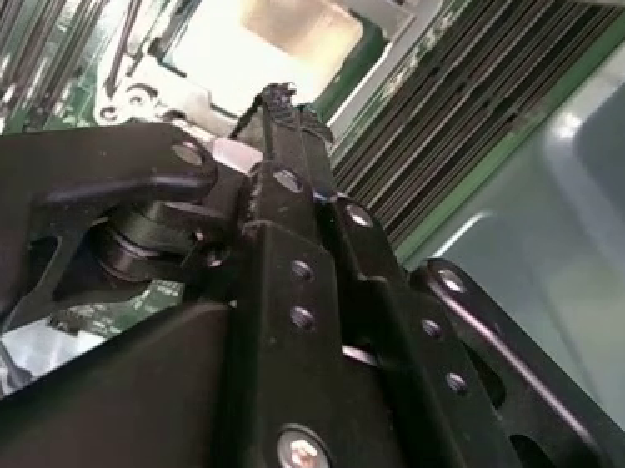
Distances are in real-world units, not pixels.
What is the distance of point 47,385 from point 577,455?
0.241ft

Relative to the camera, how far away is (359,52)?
0.617 feet

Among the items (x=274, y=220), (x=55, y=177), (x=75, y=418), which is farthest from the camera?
(x=274, y=220)

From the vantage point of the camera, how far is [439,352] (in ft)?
0.307

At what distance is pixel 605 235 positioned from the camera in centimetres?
18.4

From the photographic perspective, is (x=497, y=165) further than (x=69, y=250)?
Yes

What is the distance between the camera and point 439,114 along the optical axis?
8.18 inches

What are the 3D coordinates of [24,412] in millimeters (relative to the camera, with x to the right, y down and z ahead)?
(-27, 17, 60)

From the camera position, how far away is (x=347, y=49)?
0.184 m

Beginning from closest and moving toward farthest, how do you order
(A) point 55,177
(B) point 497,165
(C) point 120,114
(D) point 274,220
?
1. (A) point 55,177
2. (D) point 274,220
3. (C) point 120,114
4. (B) point 497,165

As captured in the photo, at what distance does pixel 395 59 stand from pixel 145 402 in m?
0.149

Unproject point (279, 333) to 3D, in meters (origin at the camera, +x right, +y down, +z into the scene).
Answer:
(-0.004, 0.012, 0.079)

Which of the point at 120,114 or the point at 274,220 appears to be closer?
the point at 274,220

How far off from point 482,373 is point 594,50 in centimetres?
12.9

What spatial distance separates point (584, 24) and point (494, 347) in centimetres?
12.3

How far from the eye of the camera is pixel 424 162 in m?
0.219

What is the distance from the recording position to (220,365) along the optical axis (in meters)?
0.078

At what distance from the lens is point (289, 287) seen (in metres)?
0.089

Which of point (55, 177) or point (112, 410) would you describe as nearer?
point (112, 410)

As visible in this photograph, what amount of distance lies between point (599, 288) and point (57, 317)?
0.185m

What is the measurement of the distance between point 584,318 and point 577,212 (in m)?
0.032

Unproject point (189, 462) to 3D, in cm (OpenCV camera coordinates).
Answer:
(-1.2, 2.2, 6.5)

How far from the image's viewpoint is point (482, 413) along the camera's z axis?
0.086 m
